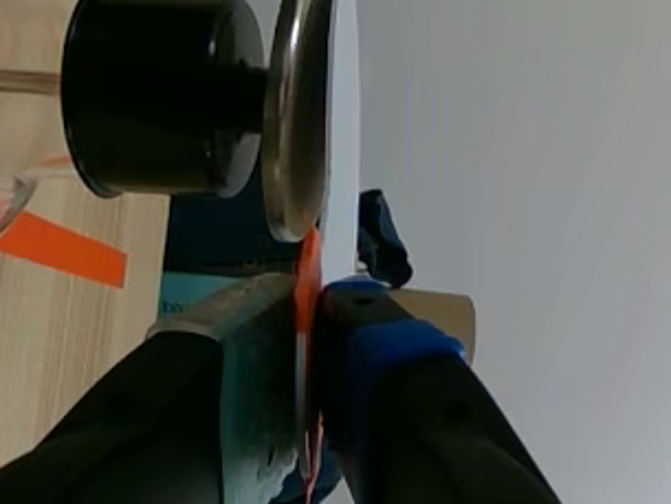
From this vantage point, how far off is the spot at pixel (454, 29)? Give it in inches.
39.5 inches

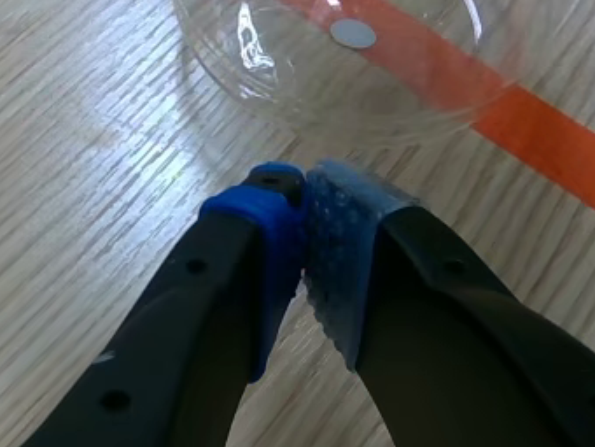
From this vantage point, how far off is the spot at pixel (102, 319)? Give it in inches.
5.9 inches

